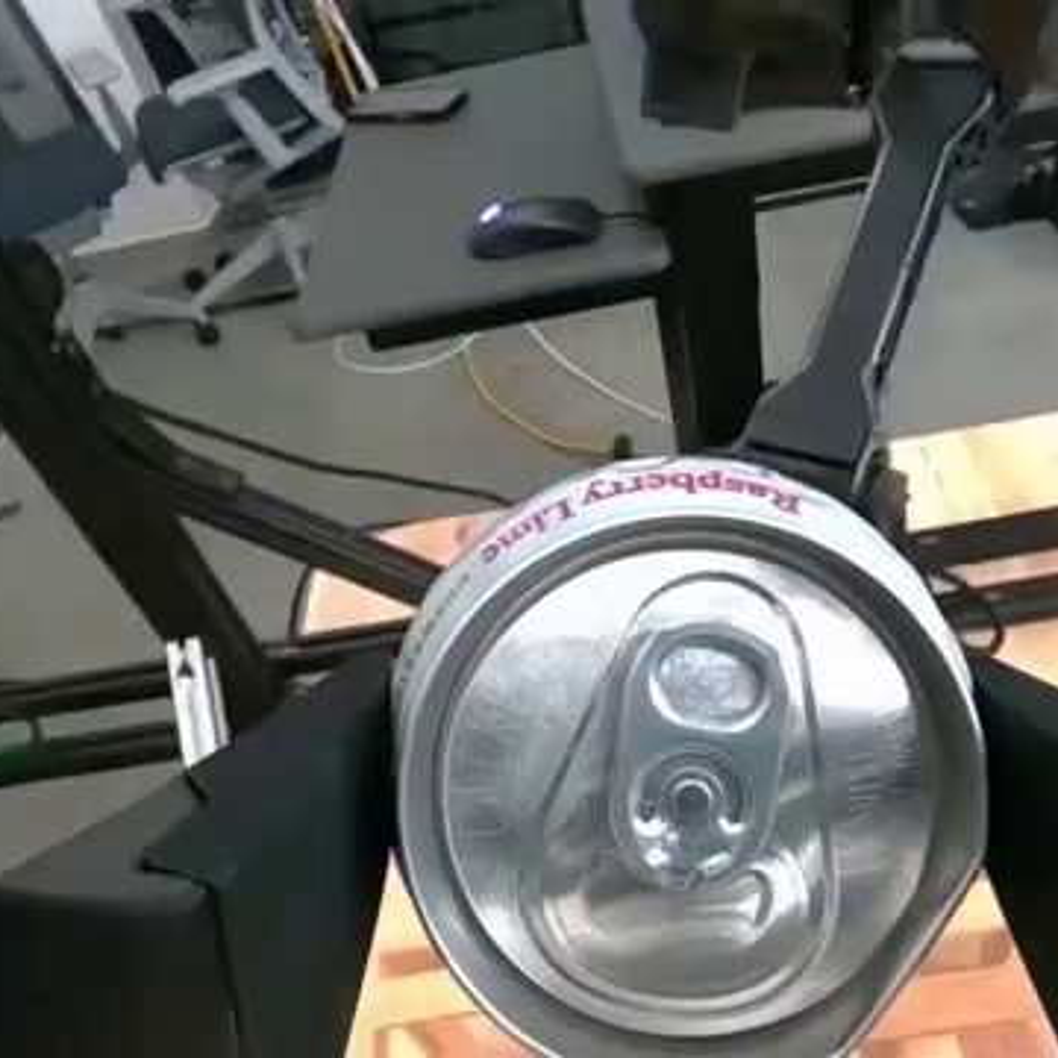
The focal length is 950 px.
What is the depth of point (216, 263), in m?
3.01
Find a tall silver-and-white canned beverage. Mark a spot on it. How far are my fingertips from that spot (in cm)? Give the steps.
Where the fingertips would meet: at (700, 691), depth ≈ 10.9 cm
Tall silver-and-white canned beverage: at (692, 739), depth ≈ 8.8 cm
Ahead = object depth − fingertip depth = 8.8 − 10.9 = -2.1 cm
Right of the fingertips ≈ -0.3 cm
Down from the fingertips ≈ 0.1 cm
Distance = √(ahead² + right² + down²) = √((-2.1)² + (-0.3)² + 0.1²) = 2.1 cm
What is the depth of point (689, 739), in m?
0.09
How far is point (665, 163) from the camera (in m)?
0.82
